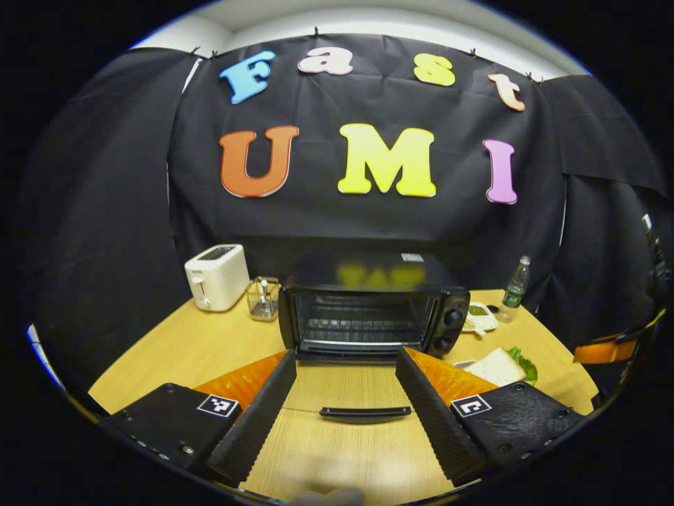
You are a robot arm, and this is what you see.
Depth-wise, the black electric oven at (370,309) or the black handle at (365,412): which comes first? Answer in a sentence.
When the black electric oven at (370,309) and the black handle at (365,412) are compared by distance to the camera, the closer is the black handle.
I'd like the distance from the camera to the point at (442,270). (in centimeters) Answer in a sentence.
The range from the camera to the point at (442,270) is 39.9 cm.
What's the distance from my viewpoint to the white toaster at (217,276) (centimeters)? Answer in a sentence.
Measured from the camera, the white toaster at (217,276) is 50.3 cm away.
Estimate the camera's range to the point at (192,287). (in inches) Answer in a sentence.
In camera coordinates, the point at (192,287) has a depth of 19.6 in.
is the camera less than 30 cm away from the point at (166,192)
no
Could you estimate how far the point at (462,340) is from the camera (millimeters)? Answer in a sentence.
In camera coordinates, the point at (462,340) has a depth of 415 mm.
